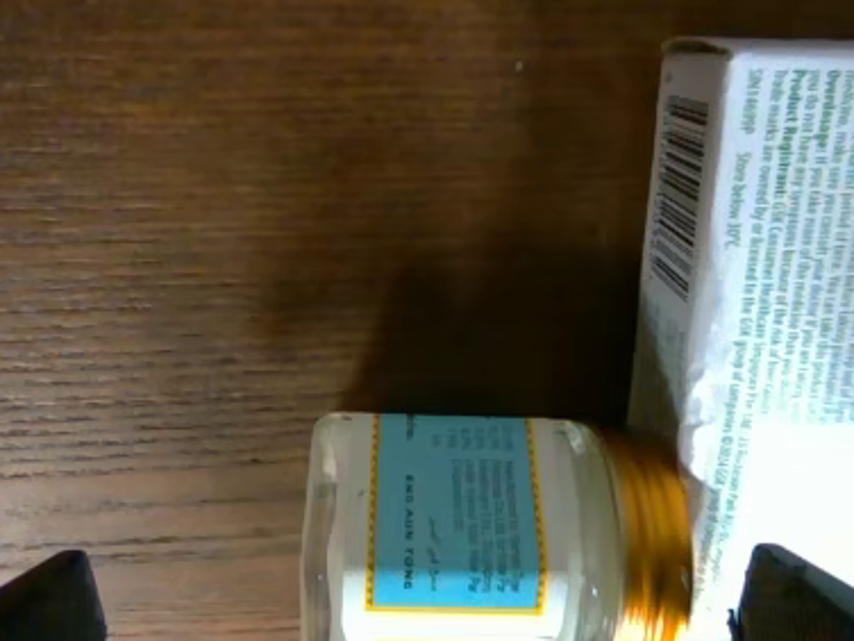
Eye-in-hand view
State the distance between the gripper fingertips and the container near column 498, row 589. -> Around 1.0 cm, I'd say.
